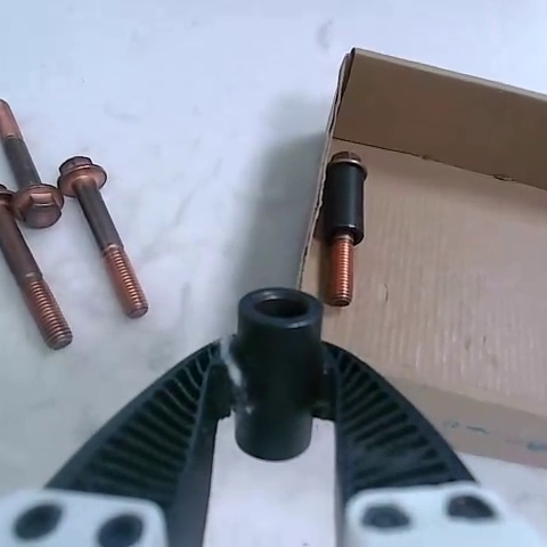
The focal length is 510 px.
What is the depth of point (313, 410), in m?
0.121
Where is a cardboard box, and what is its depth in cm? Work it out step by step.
Position in the image: (489, 108)
Edge pixels: (484, 81), (484, 454)
Size in the image = 454 - 81 = 373 px
Actual size ≈ 15.9 cm
Distance from the camera = focal length * actual size / size in the image = 510 * 15.9 / 373 = 21.7 cm
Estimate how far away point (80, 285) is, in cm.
21.1
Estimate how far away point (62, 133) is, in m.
0.252
